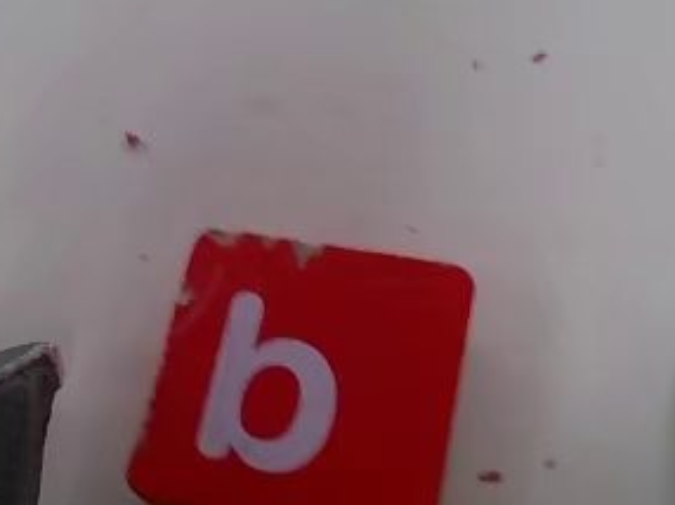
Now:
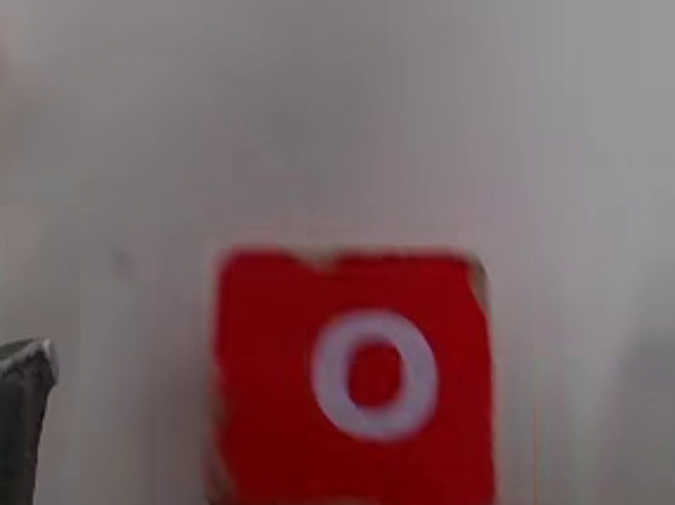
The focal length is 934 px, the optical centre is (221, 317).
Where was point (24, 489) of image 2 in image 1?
on the gripper
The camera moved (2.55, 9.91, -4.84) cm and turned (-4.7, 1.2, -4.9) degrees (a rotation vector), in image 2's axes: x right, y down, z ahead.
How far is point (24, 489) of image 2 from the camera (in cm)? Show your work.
In image 1: it moves with the camera, so can't triangulate
Estimated depth ≈ 9.5 cm
